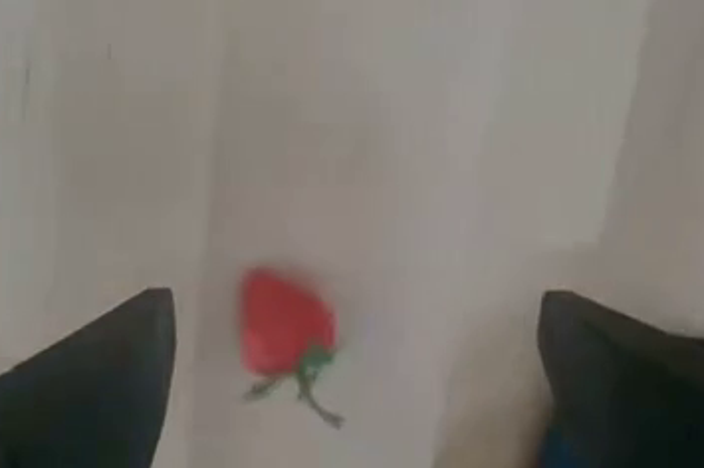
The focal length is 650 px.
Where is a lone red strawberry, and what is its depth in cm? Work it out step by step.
Pixel: (282, 324)
Edge pixels: (241, 352), (336, 344)
Apparent size = √((336 − 241)² + (352 − 344)²) = 95 px
Real size ≈ 3.0 cm
Depth = focal length × real size ÷ apparent size = 650 × 3.0 ÷ 95 = 20.5 cm
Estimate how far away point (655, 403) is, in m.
0.071
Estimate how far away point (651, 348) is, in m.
0.091
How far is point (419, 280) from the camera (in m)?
0.227
